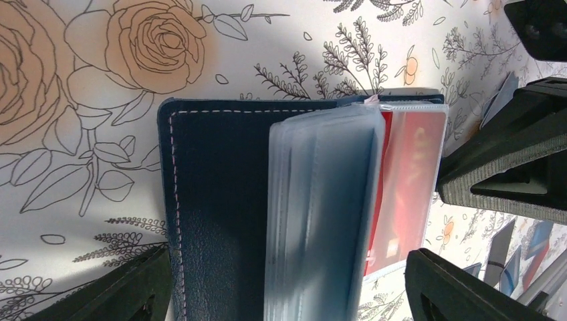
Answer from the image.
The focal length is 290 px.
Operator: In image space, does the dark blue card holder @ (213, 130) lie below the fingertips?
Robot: No.
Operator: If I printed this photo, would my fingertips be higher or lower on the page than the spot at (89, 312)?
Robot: Higher.
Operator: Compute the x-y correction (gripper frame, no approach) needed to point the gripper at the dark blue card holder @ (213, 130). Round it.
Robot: 2 centimetres to the left and 4 centimetres up.
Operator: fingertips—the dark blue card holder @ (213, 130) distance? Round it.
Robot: Roughly 5 centimetres.
